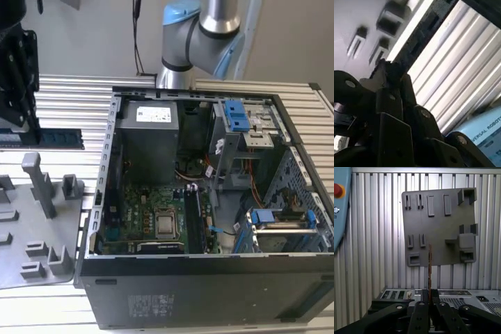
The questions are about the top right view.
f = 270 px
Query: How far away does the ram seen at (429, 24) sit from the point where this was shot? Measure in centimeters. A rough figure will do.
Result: It's about 14 cm away.
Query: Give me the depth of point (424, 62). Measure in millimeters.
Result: I'd estimate 424 mm.
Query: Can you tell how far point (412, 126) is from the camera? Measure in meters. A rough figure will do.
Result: Around 0.12 m.
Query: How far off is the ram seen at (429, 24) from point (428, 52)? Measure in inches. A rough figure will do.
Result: approx 11 in
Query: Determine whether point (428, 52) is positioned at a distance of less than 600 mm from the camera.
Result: yes
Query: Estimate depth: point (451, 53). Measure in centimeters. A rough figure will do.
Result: Its depth is about 42 cm.
